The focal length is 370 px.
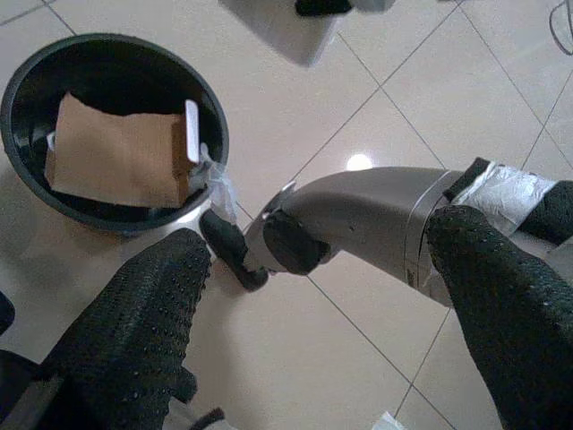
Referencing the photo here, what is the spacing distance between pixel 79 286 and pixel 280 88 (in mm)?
549

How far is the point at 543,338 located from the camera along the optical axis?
2.44 inches

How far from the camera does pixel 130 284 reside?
0.071 m

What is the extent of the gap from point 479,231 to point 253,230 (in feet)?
1.334

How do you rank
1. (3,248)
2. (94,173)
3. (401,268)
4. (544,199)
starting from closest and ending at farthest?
(544,199)
(401,268)
(94,173)
(3,248)

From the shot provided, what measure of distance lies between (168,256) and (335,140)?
2.611 ft

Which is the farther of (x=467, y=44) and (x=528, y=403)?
(x=467, y=44)

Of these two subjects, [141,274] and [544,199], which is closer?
[141,274]

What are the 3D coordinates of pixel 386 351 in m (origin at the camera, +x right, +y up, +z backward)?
(0.217, -0.303, -0.818)

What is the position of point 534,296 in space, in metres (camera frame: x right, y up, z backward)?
(0.044, -0.014, -0.065)

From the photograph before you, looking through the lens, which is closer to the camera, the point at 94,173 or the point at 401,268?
the point at 401,268

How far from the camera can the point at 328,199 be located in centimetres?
31.2

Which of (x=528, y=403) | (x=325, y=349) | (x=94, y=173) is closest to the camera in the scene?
(x=528, y=403)

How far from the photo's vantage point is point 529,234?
206 millimetres

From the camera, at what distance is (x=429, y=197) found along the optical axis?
9.32 inches

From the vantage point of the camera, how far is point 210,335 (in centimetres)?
66.2

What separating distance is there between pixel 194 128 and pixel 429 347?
2.459 ft

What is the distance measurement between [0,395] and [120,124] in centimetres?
34.5

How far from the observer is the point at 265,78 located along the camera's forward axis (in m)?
0.779

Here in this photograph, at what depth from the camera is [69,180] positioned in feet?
1.416

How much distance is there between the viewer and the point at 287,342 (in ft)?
2.356

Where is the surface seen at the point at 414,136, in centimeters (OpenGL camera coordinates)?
(33.2, 21.5, -97.1)
